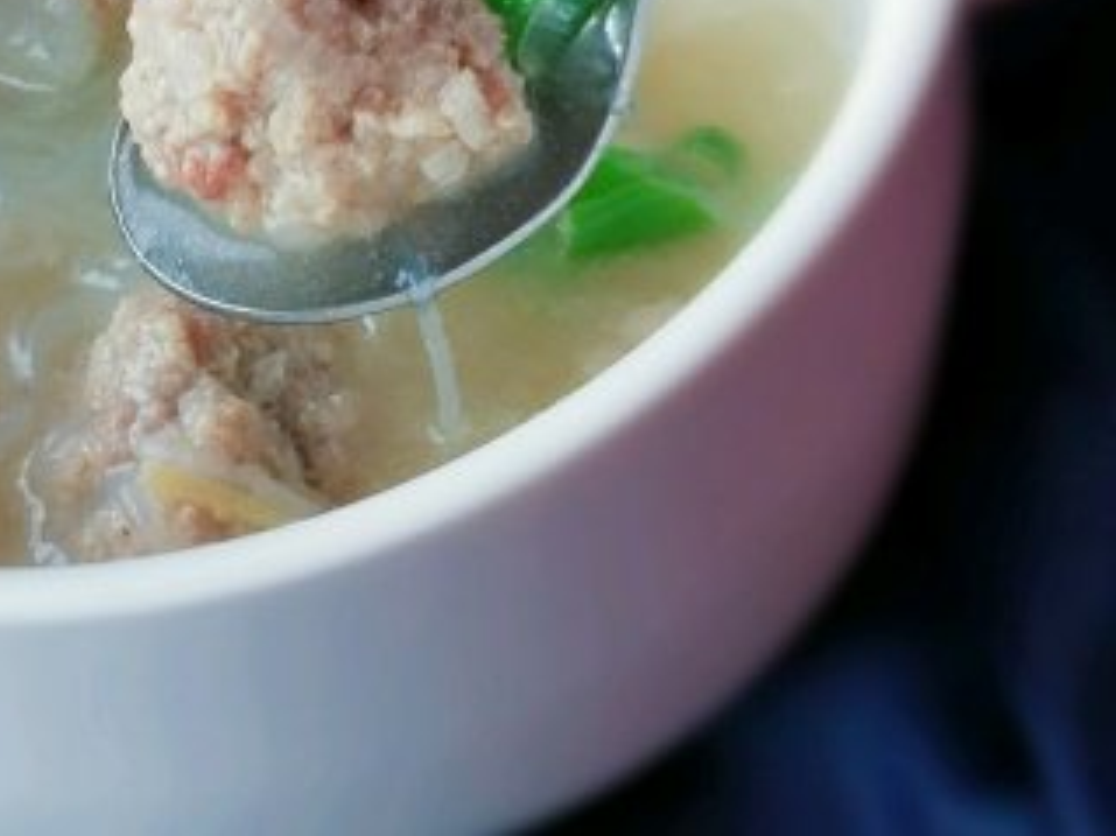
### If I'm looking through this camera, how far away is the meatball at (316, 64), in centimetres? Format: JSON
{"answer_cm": 30.8}

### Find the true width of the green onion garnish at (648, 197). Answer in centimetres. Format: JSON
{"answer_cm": 0.8}

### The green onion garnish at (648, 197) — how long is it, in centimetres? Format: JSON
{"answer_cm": 1.6}

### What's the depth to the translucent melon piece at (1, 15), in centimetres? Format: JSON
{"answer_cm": 35.6}

